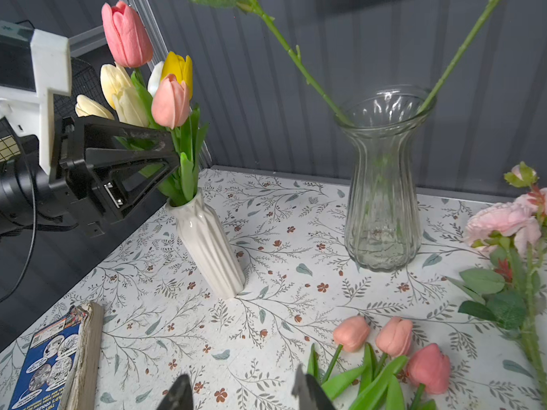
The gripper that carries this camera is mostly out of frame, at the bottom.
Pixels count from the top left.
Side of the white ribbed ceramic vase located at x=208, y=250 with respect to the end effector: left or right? Left, judging by the image.
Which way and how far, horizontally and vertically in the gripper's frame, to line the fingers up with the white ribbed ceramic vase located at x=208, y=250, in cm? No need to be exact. It's 6 centimeters left and 10 centimeters down in the gripper's frame.
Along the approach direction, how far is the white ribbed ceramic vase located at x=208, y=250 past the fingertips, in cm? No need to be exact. 27 centimeters forward.
